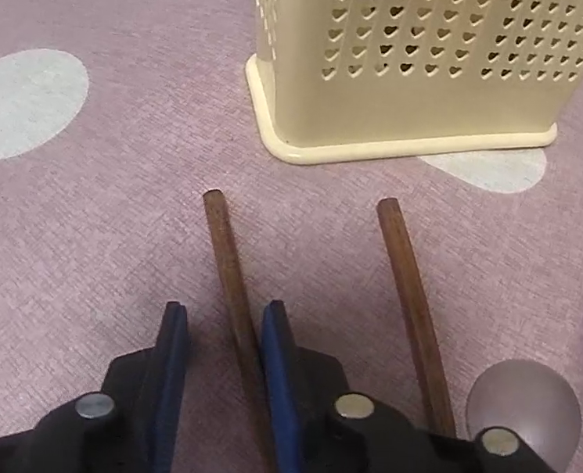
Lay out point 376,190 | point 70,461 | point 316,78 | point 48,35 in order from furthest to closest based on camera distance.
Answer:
point 48,35, point 376,190, point 316,78, point 70,461

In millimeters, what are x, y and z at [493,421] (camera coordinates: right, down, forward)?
(59, 53, 122)

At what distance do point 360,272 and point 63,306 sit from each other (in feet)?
0.291

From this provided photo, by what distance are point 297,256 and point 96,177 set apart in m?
0.073

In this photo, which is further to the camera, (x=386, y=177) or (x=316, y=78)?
(x=386, y=177)

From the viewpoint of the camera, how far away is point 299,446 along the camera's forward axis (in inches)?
2.98

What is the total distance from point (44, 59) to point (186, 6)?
0.076 metres

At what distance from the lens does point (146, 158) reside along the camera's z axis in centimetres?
16.1

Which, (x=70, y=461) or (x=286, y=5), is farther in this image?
(x=286, y=5)

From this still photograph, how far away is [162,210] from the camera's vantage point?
0.150 metres

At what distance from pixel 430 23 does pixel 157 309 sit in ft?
0.375

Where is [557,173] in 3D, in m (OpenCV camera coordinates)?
(0.112, -0.023, 0.177)

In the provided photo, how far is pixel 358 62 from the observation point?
0.135 meters

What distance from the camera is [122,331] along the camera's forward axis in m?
0.126

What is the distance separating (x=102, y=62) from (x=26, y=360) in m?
0.133

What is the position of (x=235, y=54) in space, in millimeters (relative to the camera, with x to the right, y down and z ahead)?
(-23, -79, 196)

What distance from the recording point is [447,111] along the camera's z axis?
16.0cm

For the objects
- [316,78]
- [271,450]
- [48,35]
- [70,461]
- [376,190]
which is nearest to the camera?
[70,461]

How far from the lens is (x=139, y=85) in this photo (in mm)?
181

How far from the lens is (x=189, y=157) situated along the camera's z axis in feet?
0.533

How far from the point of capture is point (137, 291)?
13.3 cm

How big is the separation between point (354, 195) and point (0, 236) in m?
0.120

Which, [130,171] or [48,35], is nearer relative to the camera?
[130,171]
